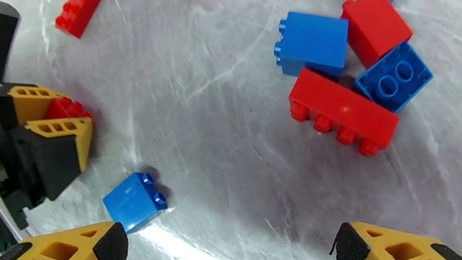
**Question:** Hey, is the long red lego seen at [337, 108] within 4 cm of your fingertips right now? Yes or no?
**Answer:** no

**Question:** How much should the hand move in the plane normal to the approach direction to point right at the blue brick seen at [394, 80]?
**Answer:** The gripper should go 9.8 cm right and 2.9 cm up.

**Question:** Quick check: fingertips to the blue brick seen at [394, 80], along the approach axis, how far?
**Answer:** Around 7.9 cm forward.

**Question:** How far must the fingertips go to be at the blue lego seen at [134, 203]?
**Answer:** Estimated at 11.1 cm.

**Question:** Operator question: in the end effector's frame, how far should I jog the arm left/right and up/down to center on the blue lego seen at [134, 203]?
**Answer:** The in-plane displacement from the gripper axis to the blue lego seen at [134, 203] amounts to 6.7 cm left and 5.8 cm down.

